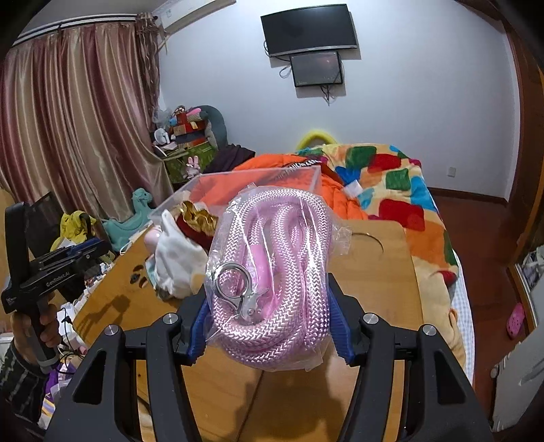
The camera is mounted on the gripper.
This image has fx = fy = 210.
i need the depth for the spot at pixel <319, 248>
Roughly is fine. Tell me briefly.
The camera sees the spot at pixel <319, 248> at a depth of 11 centimeters.
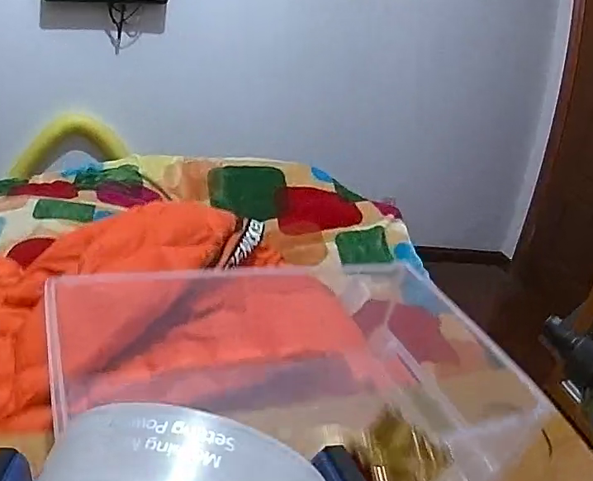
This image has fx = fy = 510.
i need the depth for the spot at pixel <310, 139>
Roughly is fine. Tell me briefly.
The camera sees the spot at pixel <310, 139> at a depth of 199 centimeters.
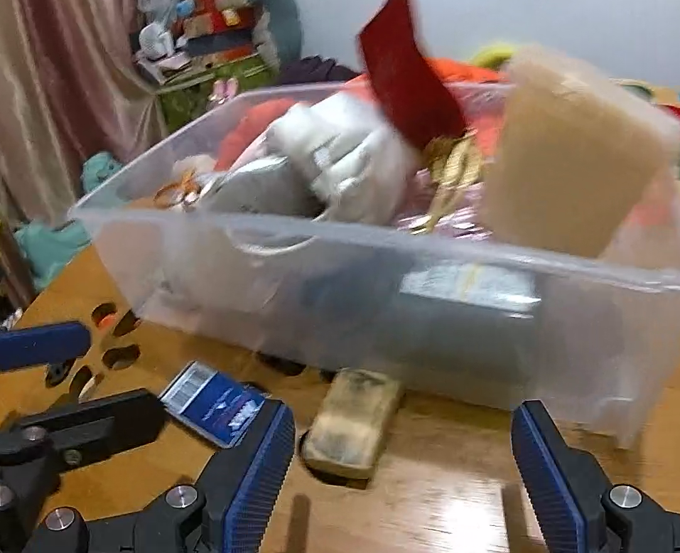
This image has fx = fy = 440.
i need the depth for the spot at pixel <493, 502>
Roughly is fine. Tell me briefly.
The camera sees the spot at pixel <493, 502> at a depth of 12 centimeters.
